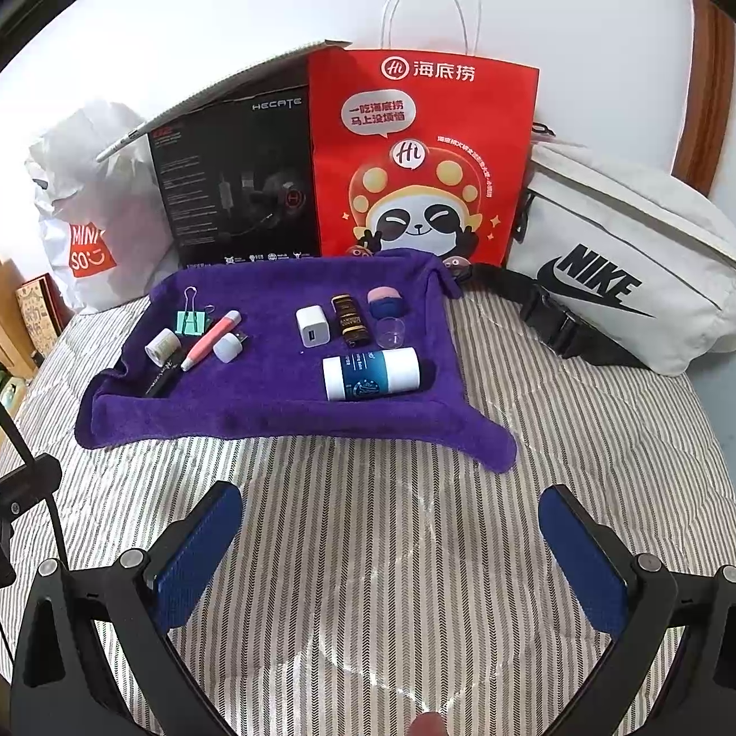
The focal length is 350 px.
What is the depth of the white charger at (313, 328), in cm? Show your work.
True size ≈ 3.9 cm
Endpoints: (307, 307), (319, 345)
Size in the image = √((319 − 307)² + (345 − 307)²) = 40 px
Distance = focal length × true size / size in the image = 350 × 3.9 / 40 = 34.1 cm
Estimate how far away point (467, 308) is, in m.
0.380
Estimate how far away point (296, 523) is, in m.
0.226
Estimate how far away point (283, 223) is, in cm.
37.9
